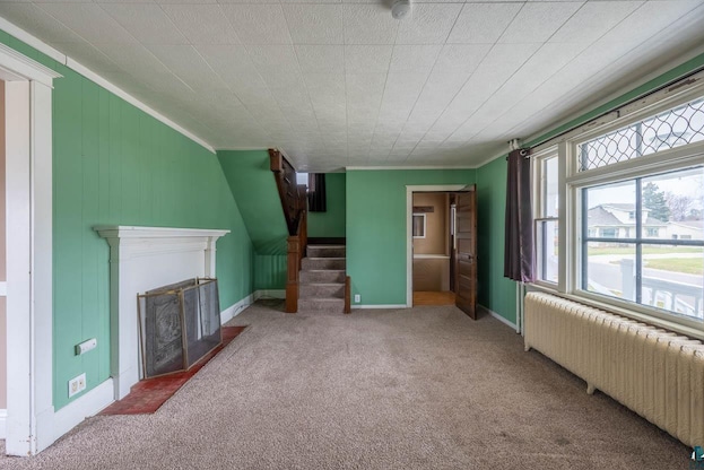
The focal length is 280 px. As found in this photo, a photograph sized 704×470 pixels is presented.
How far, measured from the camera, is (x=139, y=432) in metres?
1.80

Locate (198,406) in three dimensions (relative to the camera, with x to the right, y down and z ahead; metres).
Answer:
(-1.12, 1.24, 2.06)

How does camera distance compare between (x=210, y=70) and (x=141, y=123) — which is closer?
(x=210, y=70)

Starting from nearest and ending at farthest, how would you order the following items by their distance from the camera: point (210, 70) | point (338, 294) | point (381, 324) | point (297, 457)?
point (297, 457)
point (210, 70)
point (381, 324)
point (338, 294)

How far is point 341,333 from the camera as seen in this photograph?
11.6ft

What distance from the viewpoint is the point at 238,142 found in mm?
3484

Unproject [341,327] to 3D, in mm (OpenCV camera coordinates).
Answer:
(-135, 1228, 3779)

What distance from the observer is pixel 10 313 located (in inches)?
62.3

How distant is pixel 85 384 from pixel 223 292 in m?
2.10

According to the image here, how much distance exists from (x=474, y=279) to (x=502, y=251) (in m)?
0.56

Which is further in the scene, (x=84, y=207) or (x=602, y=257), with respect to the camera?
(x=602, y=257)

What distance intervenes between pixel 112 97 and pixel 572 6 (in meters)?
2.95

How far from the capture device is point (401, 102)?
7.65 ft

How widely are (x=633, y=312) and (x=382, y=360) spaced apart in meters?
2.02

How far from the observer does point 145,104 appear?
2.42m

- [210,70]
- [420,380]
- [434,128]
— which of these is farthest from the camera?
[434,128]

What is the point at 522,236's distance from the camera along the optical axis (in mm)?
3174

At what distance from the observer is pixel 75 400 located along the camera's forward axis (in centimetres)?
186

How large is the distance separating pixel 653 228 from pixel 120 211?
3.97 metres

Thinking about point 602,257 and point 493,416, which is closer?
point 493,416

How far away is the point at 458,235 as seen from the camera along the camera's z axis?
15.3ft

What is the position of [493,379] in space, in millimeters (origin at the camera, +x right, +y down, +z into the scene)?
(1204, 1228, 2415)

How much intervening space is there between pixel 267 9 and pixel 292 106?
1.09 m
